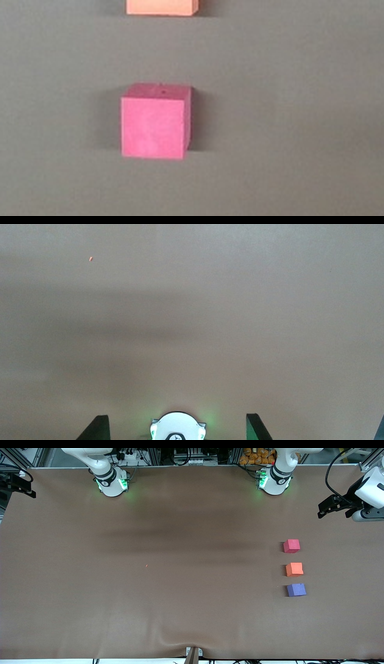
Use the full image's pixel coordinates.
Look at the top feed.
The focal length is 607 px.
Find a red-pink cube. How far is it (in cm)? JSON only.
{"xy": [156, 123], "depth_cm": 57.2}
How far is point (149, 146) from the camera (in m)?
0.578
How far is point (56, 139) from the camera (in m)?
0.638
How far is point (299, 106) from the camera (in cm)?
62.7
